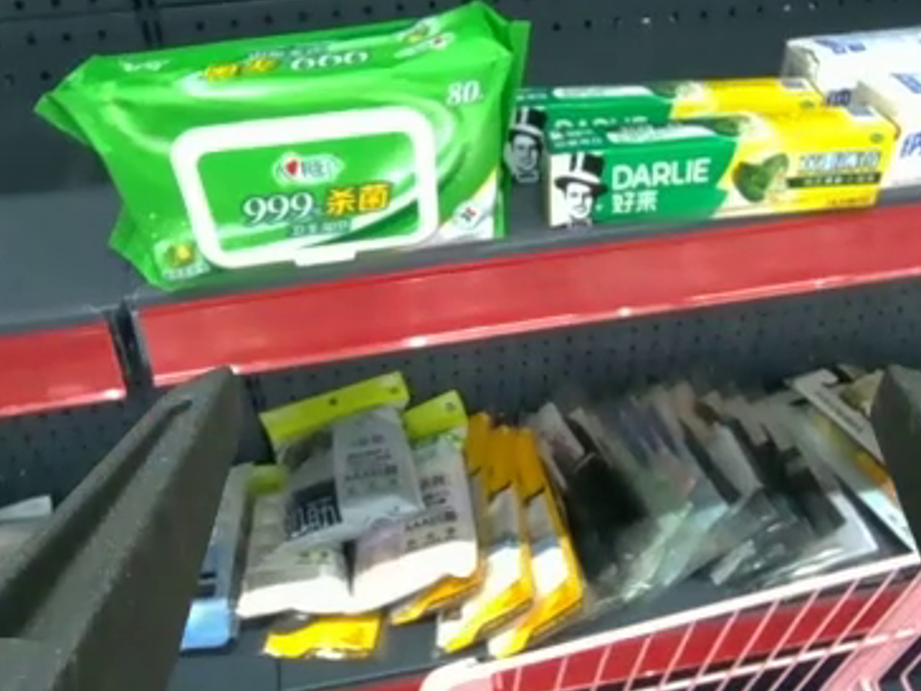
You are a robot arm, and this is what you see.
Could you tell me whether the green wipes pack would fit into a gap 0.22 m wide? yes
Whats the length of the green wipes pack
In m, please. 0.179 m
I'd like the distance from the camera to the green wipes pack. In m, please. 0.378 m
